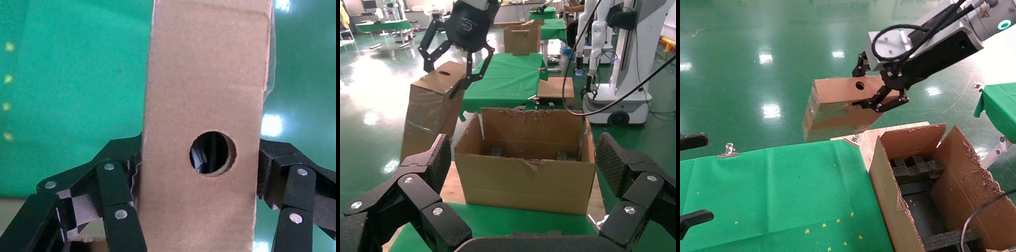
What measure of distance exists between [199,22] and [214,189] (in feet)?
0.23

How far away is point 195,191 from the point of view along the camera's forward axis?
0.13 metres

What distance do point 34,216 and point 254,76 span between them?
0.317 ft

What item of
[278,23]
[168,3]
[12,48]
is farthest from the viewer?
[278,23]

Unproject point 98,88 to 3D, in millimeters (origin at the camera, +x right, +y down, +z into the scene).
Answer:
(-128, -70, 564)

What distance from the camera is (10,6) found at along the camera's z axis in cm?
51.1

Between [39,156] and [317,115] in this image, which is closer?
[39,156]

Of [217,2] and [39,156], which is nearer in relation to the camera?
[217,2]

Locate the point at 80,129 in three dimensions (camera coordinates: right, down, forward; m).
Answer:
(-0.156, 0.005, 0.551)

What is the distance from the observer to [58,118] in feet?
1.76

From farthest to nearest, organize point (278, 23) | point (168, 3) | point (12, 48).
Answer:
1. point (278, 23)
2. point (12, 48)
3. point (168, 3)

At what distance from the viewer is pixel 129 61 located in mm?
587

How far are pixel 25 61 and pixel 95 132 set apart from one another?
0.17 m

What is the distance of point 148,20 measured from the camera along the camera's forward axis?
604mm

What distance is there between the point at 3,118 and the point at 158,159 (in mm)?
464

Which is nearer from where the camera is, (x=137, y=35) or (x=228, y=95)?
(x=228, y=95)

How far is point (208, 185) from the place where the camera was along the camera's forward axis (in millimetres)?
128

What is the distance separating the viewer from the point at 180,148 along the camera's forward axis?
127mm

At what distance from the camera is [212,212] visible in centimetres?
12.9

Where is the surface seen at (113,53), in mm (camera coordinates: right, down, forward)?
(-102, -137, 576)

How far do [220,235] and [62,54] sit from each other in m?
0.49

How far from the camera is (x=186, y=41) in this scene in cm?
12.5

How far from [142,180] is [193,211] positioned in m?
0.03
